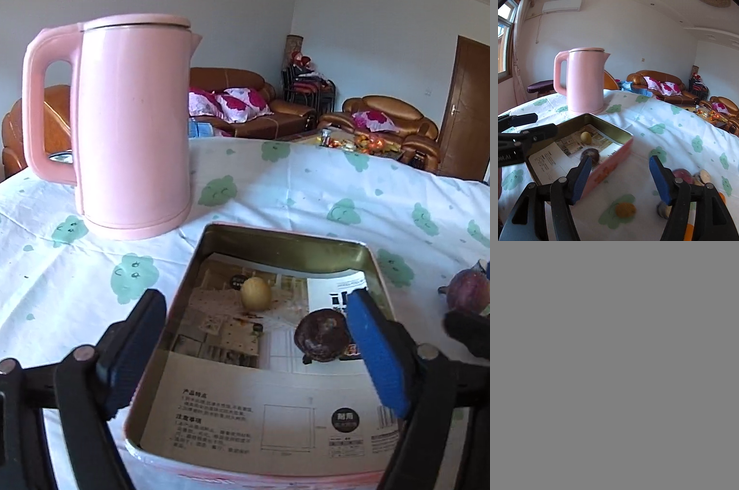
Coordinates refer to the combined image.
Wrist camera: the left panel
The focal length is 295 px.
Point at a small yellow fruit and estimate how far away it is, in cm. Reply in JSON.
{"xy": [256, 294], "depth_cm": 22.1}
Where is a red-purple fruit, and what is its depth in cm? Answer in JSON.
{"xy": [467, 291], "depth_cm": 21.6}
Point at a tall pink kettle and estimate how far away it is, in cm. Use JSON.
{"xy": [132, 123], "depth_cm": 25.1}
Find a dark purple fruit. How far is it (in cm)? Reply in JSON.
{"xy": [321, 336], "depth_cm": 18.6}
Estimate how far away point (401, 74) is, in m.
3.49
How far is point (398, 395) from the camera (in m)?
0.06
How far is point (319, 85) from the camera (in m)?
3.76
